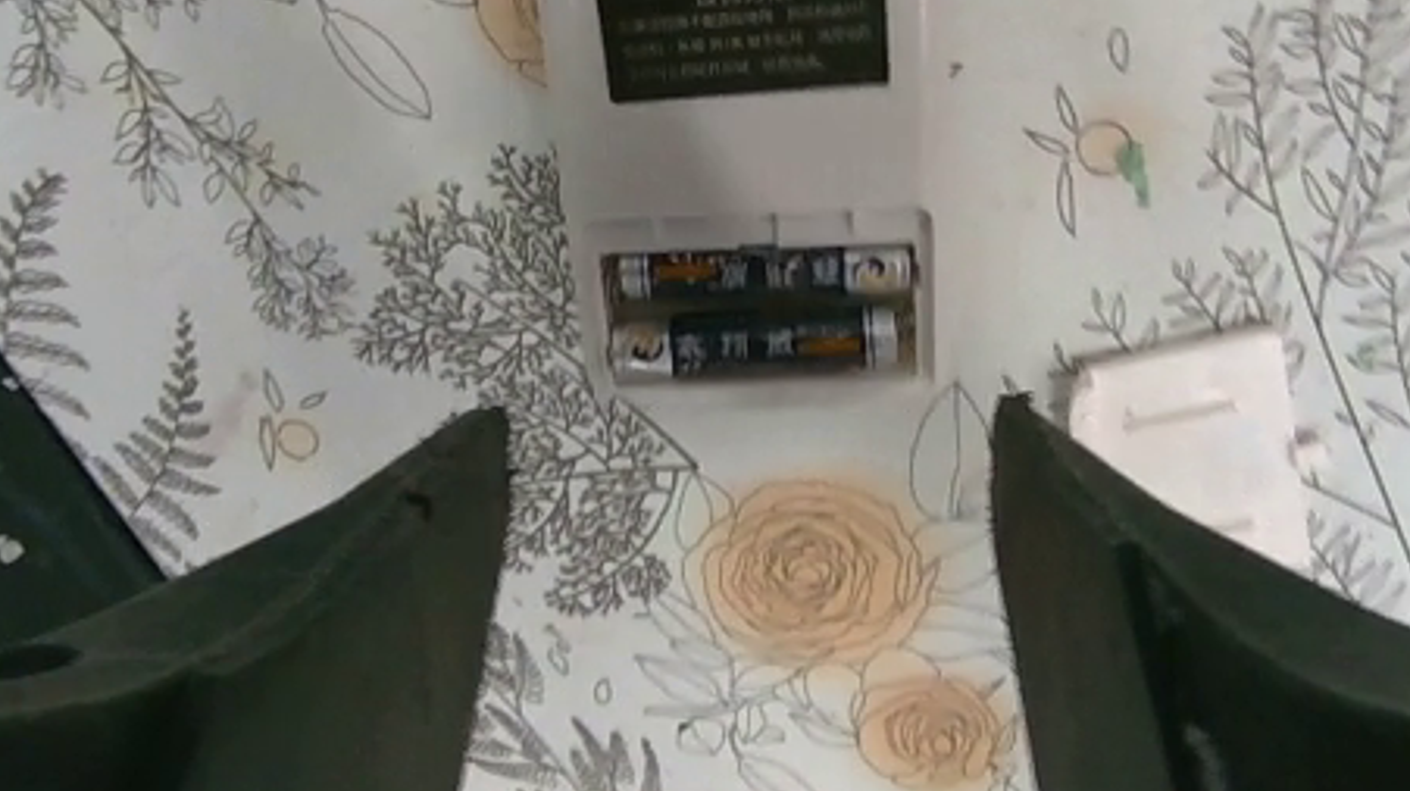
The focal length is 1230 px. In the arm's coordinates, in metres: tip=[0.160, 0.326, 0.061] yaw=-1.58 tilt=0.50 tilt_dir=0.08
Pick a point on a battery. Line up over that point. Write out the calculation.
Battery: pixel (714, 342)
Where the gripper would land: (762, 330)
Error right in the image ≈ -0.007 m
Error up in the image ≈ -0.002 m
Image right, in the arm's axes = (cos(yaw), sin(yaw)) = (cos(-1.58), sin(-1.58)) = (-0.009, -1.000)
Image up, in the arm's axes = (-sin(yaw), cos(yaw)) = (1.000, -0.009)
Move = error right × image right + error up × image up = -0.007 × (-0.009, -1.000) + (-0.002) × (1.000, -0.009) = (-0.002, 0.007) m
Goal = tip + move = (0.160, 0.326) + (-0.002, 0.007) = (0.158, 0.333) m
Length of the move = √((-0.002)² + 0.007²) = 0.007 m
Already lined up (within 0.02 m)? 0.007 < 0.02, so yes
